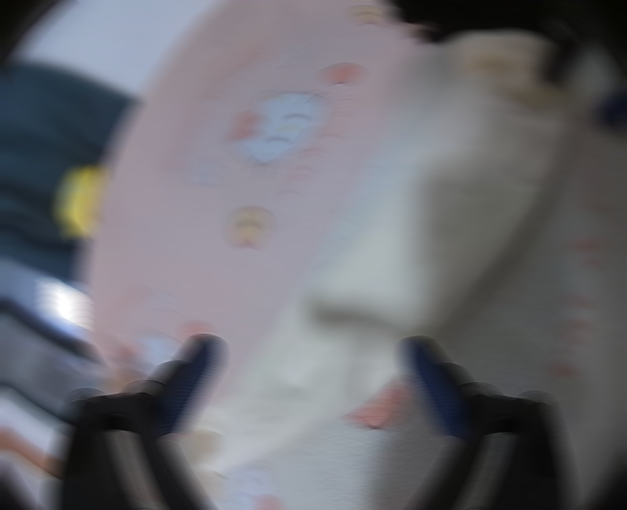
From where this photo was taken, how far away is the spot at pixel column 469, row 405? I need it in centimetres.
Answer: 5.6 cm
